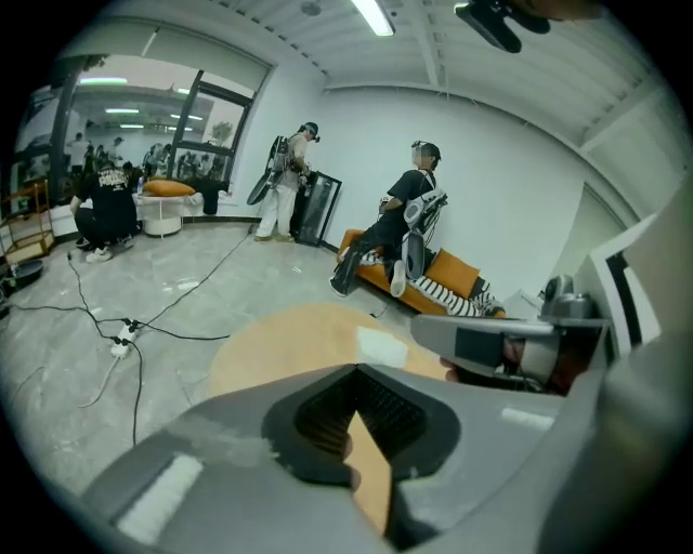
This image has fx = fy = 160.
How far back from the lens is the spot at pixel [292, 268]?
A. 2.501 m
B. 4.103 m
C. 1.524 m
C
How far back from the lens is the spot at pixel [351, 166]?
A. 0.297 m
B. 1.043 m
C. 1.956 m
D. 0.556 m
C
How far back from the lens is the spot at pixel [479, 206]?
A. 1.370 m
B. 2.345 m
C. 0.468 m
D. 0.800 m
A
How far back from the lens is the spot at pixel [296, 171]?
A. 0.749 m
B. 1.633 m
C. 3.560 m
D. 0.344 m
B
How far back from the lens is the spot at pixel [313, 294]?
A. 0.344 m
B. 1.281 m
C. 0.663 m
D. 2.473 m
B
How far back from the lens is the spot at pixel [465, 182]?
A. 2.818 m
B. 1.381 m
B
